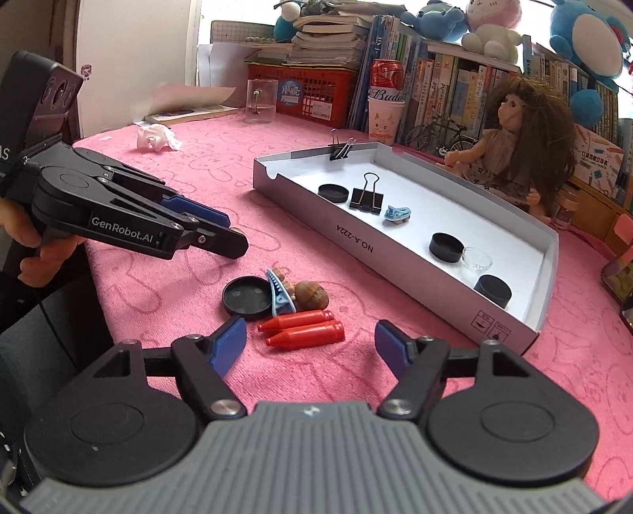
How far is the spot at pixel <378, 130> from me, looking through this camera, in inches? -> 22 inches.
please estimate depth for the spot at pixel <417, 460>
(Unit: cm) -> 4 centimeters.
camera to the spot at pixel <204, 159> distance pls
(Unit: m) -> 0.39 meters.
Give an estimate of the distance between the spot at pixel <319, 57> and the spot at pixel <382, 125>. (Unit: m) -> 0.25 meters.
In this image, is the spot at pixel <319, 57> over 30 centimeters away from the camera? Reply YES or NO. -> YES.
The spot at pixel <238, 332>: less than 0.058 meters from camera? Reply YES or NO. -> NO.
